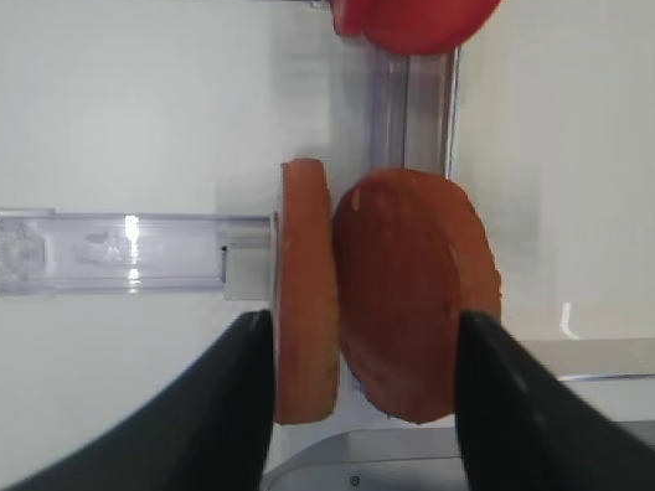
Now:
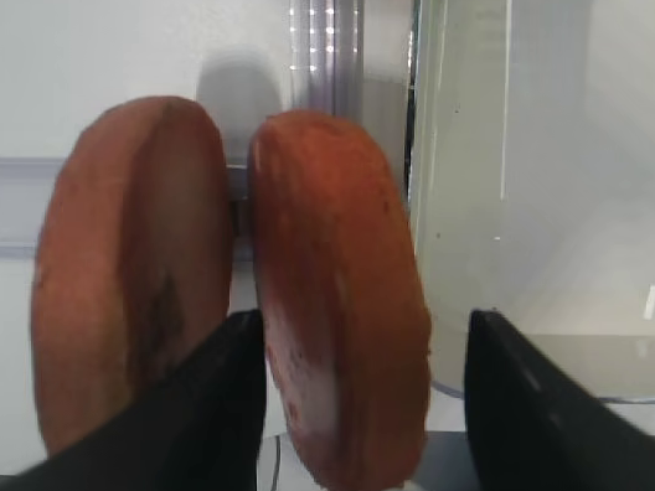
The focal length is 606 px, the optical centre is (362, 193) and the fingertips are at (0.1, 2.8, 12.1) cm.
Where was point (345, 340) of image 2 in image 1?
[459, 283]
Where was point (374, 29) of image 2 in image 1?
[411, 146]
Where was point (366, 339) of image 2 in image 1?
[471, 282]
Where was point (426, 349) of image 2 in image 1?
[498, 292]
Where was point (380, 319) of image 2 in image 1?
[476, 271]
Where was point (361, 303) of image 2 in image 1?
[466, 262]
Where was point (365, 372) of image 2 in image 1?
[472, 302]
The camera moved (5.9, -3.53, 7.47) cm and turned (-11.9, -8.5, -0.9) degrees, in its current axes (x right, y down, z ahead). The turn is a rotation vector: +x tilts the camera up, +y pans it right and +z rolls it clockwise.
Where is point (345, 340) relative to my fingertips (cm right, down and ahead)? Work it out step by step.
Same point in image 1: (459, 283)
Lens distortion: small
Corrected for the turn = (459, 283) rotated by (11.9, 8.5, 0.9) degrees = (553, 159)
Shift in x = 553 - 345 = 208 px
Pixels from centre = 553 - 362 = 191 px
Depth = (focal length · move right - pixels from centre · move ahead) / shift = (606 · 5.9 - 191 · 7.47) / 208 = (3575.4 - 1426.77) / 208 = 2148.63 / 208 = 10.3 cm
Right of the camera = (x - centre x) · depth / focal length = (345 - 362) · 10.3 / 606 = -0.3 cm
Down from the camera = (y - centre y) · depth / focal length = (340 - 193) · 10.3 / 606 = 2.5 cm
Offset = (right, down, depth) - fingertips = (-0.3, 2.5, 10.3) - (0.1, 2.8, 12.1) = (-0.4, -0.3, -1.8) cm
Would the fingertips close on that exact spot? yes
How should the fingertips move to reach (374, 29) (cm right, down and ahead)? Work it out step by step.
Same point in image 1: (411, 146)
Lens distortion: small
Corrected for the turn = (411, 146) rotated by (11.9, 8.5, 0.9) degrees = (509, 14)
Shift in x = 509 - 374 = 135 px
Pixels from centre = 509 - 362 = 147 px
Depth = (focal length · move right - pixels from centre · move ahead) / shift = (606 · 5.9 - 147 · 7.47) / 135 = (3575.4 - 1098.09) / 135 = 2477.31 / 135 = 18.4 cm
Right of the camera = (x - centre x) · depth / focal length = (374 - 362) · 18.4 / 606 = 0.4 cm
Down from the camera = (y - centre y) · depth / focal length = (29 - 193) · 18.4 / 606 = -5.0 cm
Offset = (right, down, depth) - fingertips = (0.4, -5.0, 18.4) - (0.1, 2.8, 12.1) = (0.3, -7.8, 6.3) cm
Would the fingertips close on that exact spot? no
